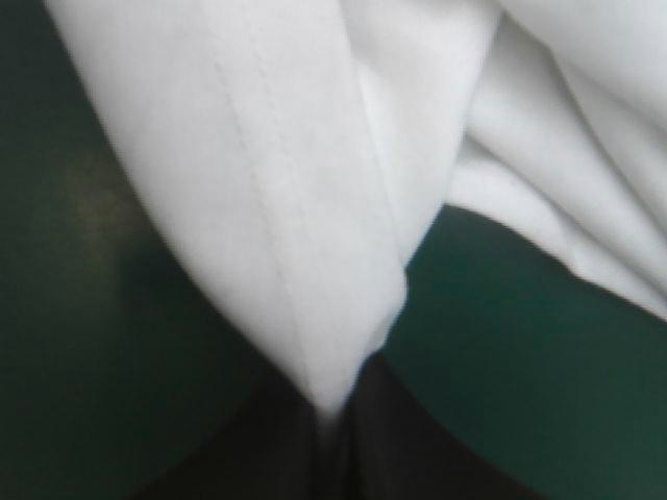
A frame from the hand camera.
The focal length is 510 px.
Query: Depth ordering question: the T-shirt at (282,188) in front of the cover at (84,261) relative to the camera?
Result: Yes
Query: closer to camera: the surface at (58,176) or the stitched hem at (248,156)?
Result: The stitched hem at (248,156) is nearer the lens.
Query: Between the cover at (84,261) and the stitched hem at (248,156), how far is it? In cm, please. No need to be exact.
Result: ~6 cm
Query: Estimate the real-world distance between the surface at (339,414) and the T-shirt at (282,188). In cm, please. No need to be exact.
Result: Estimated: 4 cm.
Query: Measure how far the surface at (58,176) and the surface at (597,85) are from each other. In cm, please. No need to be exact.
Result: The distance is about 11 cm.
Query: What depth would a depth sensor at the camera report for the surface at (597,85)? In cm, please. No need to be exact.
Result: The surface at (597,85) sits about 10 cm away.
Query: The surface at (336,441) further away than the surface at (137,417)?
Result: No
